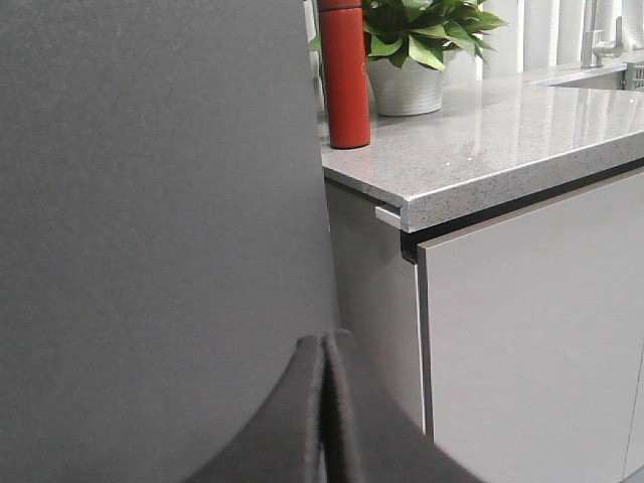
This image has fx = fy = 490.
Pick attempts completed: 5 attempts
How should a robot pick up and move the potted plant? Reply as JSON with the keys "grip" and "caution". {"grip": "hold the pot firmly by its sides, not the leaves", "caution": "keep it upright and move it slowly so that nothing spills"}
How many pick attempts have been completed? 5 pick attempts have been completed.
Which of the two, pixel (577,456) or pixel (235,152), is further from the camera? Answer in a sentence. I think pixel (577,456).
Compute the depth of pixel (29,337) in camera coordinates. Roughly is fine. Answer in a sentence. I'd estimate 39 centimetres.
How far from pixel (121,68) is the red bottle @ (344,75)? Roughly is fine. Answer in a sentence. It's about 47 centimetres.
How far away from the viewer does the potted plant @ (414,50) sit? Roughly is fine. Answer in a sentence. The potted plant @ (414,50) sits about 88 centimetres away.
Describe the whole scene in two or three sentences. A speckled grey countertop sits above pale cabinet panels, with a red cylindrical object and a leafy green plant in a white pot standing on it. A large dark grey panel fills the left side of the view. Dark gripper fingers reach in from the bottom edge.
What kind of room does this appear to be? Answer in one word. Kitchen
